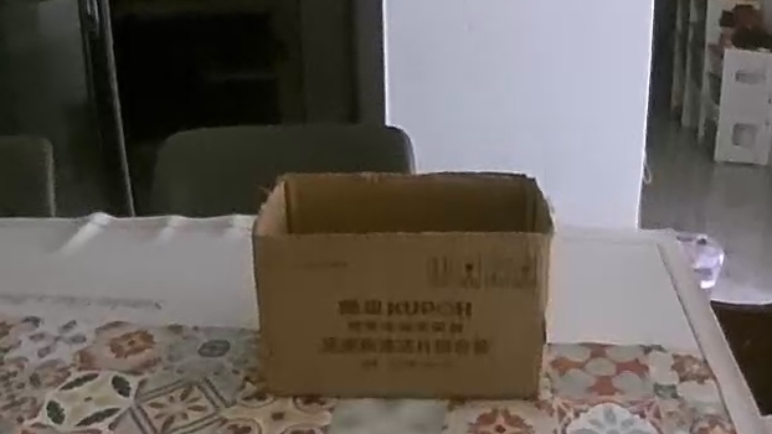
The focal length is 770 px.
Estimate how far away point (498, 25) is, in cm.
157.4
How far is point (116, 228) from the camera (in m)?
1.007
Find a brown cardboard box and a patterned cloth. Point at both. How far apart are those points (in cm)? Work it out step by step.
Brown cardboard box: at (394, 282), depth ≈ 58.5 cm
Patterned cloth: at (145, 428), depth ≈ 61.1 cm
Difference in the image plane ≈ 23.9 cm
Depth difference = 61.1 − 58.5 = 2.6 cm
Total distance = √(difference in the image plane² + depth difference²) = √(23.9² + 2.6²) = 24.0 cm
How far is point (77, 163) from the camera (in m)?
1.963
